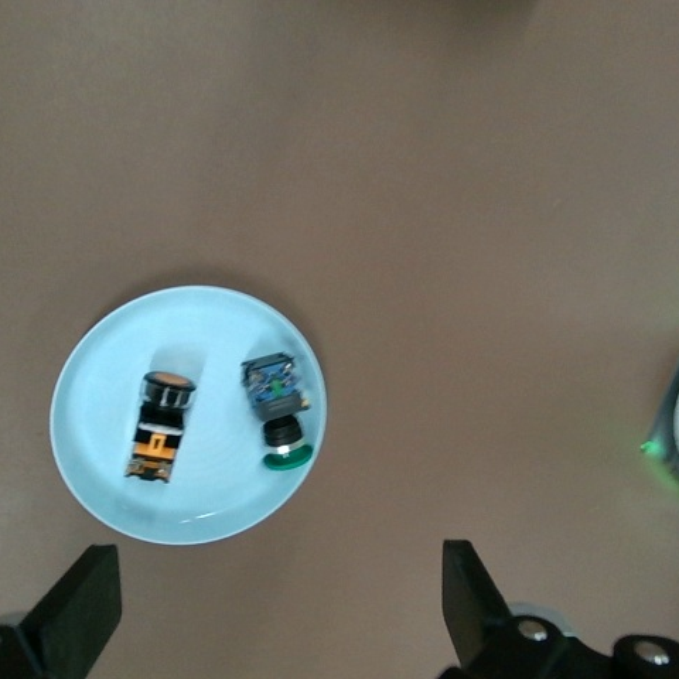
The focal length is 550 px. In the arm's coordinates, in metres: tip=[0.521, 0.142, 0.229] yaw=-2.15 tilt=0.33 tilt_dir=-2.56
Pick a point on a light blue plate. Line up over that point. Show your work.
Light blue plate: pixel (195, 331)
Going straight down, the gripper lands at: (203, 367)
Gap right in the picture ≈ -0.003 m
Gap up in the picture ≈ 0.027 m
Picture right, in the arm's axes = (cos(yaw), sin(yaw)) = (cos(-2.15), sin(-2.15)) = (-0.547, -0.837)
Picture up, in the arm's axes = (-sin(yaw), cos(yaw)) = (0.837, -0.547)
Move = gap right × picture right + gap up × picture up = -0.003 × (-0.547, -0.837) + 0.027 × (0.837, -0.547) = (0.024, -0.012) m
New position = tip + move = (0.521, 0.142) + (0.024, -0.012) = (0.545, 0.130) m
Length of the move = √(0.024² + (-0.012)²) = 0.027 m
Lined up already (within 0.02 m)? 0.027 ≥ 0.02, so no
